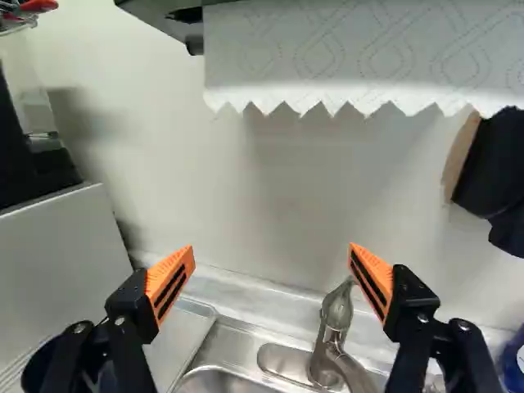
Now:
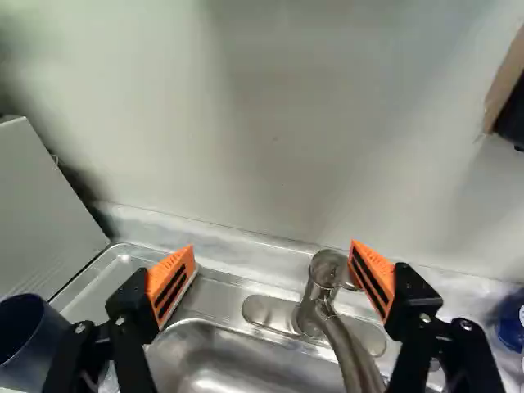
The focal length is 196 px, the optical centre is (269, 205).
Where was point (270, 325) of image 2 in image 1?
[284, 374]
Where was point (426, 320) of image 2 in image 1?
on the gripper
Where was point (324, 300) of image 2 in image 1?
[335, 342]
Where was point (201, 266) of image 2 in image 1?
[219, 313]
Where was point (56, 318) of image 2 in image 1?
hidden
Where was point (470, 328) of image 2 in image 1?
on the gripper
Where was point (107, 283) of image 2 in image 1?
hidden
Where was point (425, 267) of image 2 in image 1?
hidden
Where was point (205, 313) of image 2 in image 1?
[221, 360]
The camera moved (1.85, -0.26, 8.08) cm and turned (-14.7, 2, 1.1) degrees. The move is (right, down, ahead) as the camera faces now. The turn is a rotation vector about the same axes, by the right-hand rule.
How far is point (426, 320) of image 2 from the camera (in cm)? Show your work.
Same point in image 1: it moves with the camera, so can't triangulate
Estimated depth ≈ 10.2 cm
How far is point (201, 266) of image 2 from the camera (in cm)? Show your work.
Same point in image 1: (219, 313)
Lens distortion: small
With the camera's turn undone = (219, 313) rotated by (14.7, -2, -1.1) degrees = (218, 256)
Disparity in x = 218 - 201 = 17 px
Pixels from centre = 218 - 269 = -51 px
Depth = (focal length × move right - pixels from centre × move ahead) / disparity = (196 × 1.85 - (-51) × 8.08) / 17 = (362.6 - (-412.08)) / 17 = 774.68 / 17 = 45.6 cm
